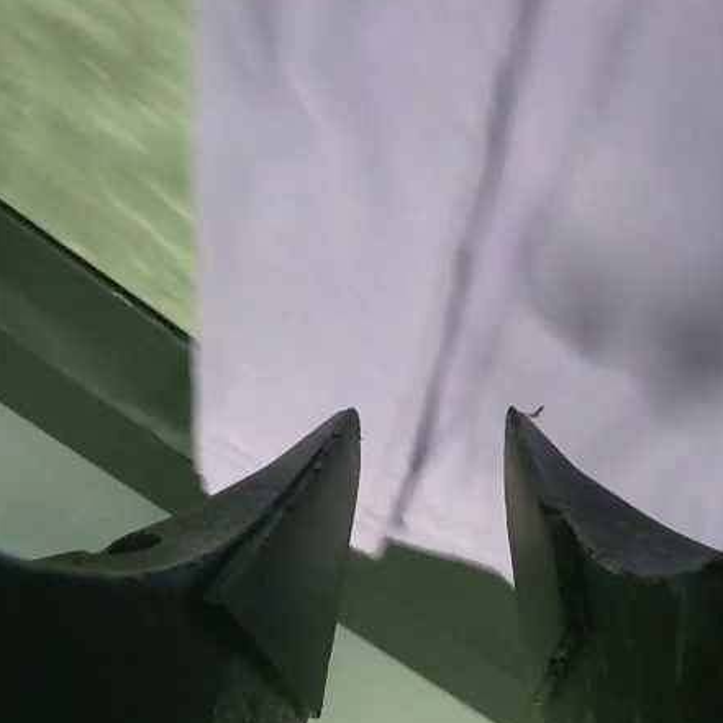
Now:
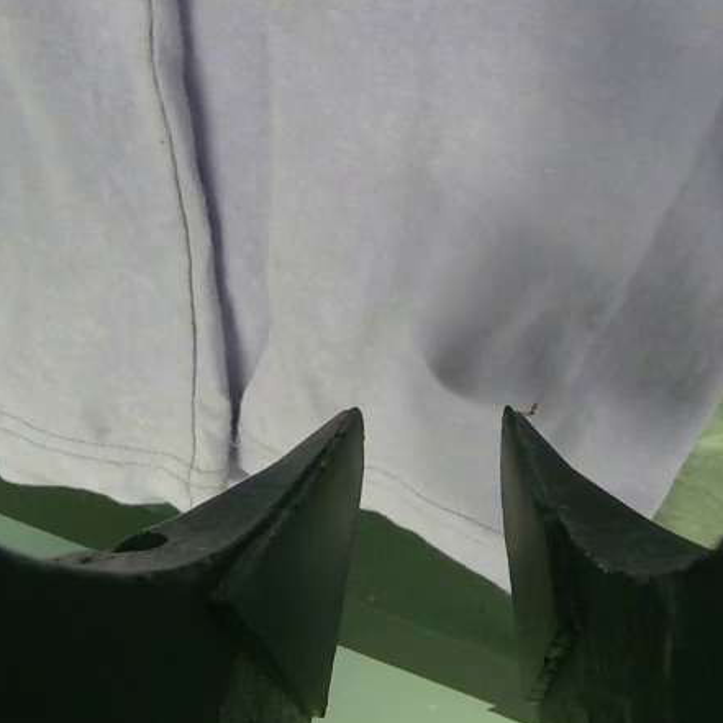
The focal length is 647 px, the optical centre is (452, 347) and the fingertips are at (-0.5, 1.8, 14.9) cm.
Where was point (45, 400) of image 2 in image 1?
[263, 440]
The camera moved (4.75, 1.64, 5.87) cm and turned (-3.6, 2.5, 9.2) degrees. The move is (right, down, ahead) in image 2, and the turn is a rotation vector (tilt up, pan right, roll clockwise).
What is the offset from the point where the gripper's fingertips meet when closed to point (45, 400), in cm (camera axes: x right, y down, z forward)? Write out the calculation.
Same point in image 1: (263, 440)
Lens distortion: small
With the camera's turn undone = (263, 440) rotated by (3.6, -2.5, -9.2) degrees = (248, 431)
Disparity in x = 248 - 45 = 203 px
Pixels from centre = 248 - 452 = -204 px
Depth = (focal length * move right - pixels from centre * move ahead) / disparity = (647 * 4.75 - (-204) * 5.87) / 203 = (3073.25 - (-1197.48)) / 203 = 4270.73 / 203 = 21.0 cm
Right of the camera: about -13.4 cm
Down from the camera: about 1.7 cm
From the fingertips = (right, down, depth) - fingertips = (-13.4, 1.7, 21.0) - (-0.5, 1.8, 14.9) = (-12.9, -0.1, 6.1) cm
Between the fingers? no
